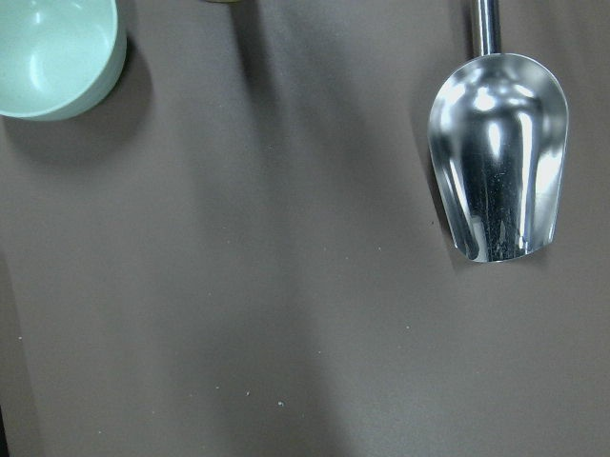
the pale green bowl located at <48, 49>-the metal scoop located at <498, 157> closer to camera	The metal scoop.
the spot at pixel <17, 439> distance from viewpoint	35.5 cm.
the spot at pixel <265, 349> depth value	34.5 cm.
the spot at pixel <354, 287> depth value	34.3 cm.
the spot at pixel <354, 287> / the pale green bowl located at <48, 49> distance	32.7 cm.
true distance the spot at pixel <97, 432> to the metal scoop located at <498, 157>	37.2 cm.
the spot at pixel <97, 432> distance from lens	35.0 cm.
